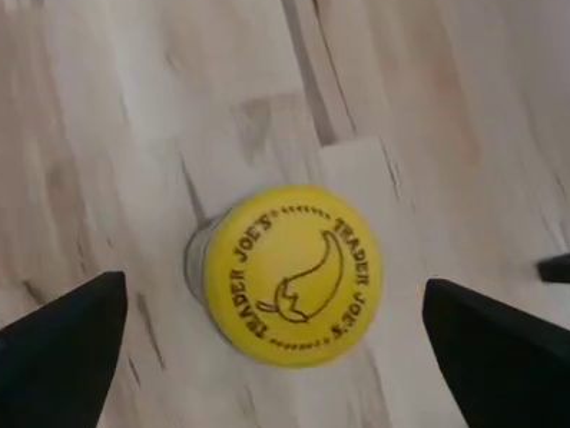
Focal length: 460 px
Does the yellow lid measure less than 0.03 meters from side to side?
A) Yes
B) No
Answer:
B) No
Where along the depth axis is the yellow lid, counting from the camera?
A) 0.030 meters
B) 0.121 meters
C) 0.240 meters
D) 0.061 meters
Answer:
B) 0.121 meters
